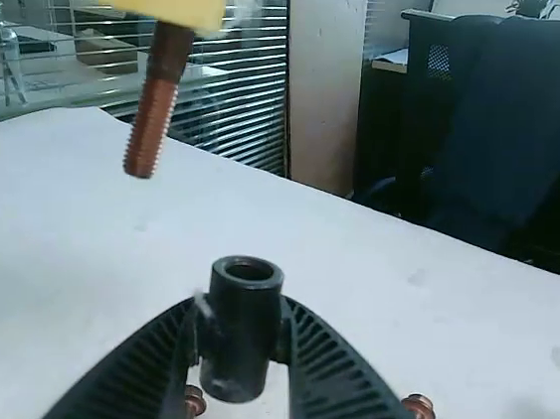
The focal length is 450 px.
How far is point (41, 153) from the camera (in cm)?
55.9
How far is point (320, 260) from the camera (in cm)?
40.9
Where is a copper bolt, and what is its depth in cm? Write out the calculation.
Pixel: (172, 39)
Opposite edges: (138, 177), (176, 25)
Span in pixels = √((176 − 138)² + (177 − 25)²) = 157 px
Real span ≈ 3.9 cm
Distance = focal length × real span ÷ span in pixels = 450 × 3.9 ÷ 157 = 11.2 cm
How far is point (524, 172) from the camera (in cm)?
54.2
